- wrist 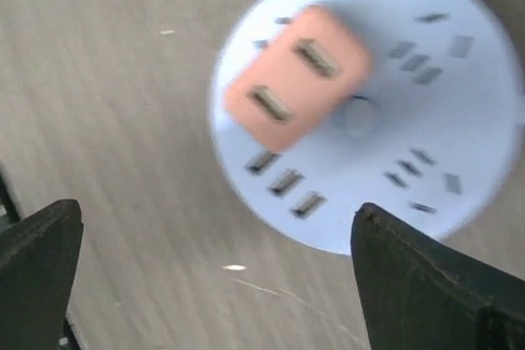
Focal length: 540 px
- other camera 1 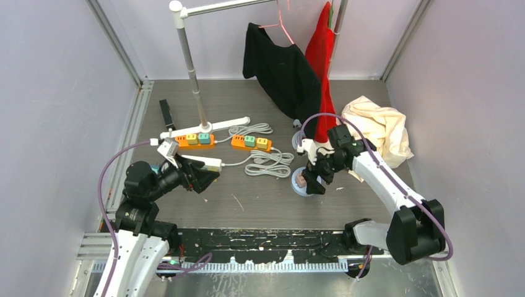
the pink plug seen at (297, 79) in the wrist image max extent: 1.6 inches
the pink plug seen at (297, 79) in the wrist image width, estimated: 1.0 inches
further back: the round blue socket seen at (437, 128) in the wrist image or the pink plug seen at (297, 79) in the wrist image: the round blue socket
